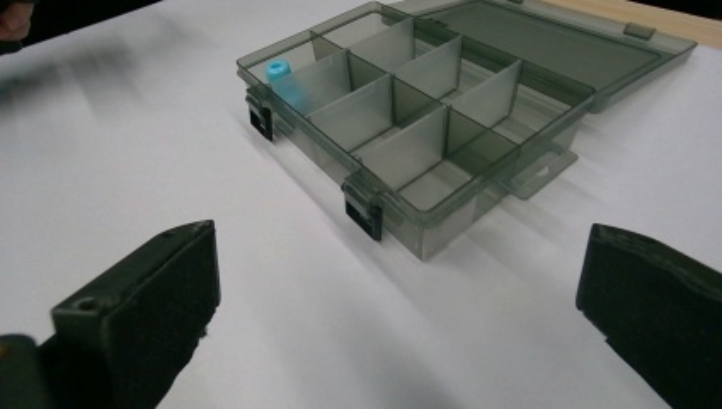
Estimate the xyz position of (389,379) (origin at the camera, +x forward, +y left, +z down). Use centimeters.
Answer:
(15.5, -1.2, 7.4)

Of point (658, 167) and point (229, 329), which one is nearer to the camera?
point (229, 329)

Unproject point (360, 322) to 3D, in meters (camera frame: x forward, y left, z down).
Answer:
(0.173, 0.000, 0.055)

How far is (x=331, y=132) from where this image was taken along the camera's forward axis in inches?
8.95

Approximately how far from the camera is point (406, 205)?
0.163m

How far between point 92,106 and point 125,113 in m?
0.045

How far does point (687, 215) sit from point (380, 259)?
157 mm

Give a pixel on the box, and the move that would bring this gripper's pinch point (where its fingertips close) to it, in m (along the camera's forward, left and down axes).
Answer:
[426,120], offset (0.087, -0.027, -0.052)

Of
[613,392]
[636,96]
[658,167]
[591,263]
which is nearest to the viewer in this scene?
[591,263]

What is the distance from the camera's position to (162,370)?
0.067 meters

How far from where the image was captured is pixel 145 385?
0.062 meters

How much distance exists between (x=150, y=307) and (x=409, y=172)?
0.558 feet

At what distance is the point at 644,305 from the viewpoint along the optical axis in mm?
70

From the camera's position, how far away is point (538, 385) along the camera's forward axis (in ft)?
0.478

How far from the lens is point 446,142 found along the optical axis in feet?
0.727

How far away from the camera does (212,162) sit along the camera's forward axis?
264 millimetres

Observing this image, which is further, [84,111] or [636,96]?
[84,111]

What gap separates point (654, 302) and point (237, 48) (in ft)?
1.314
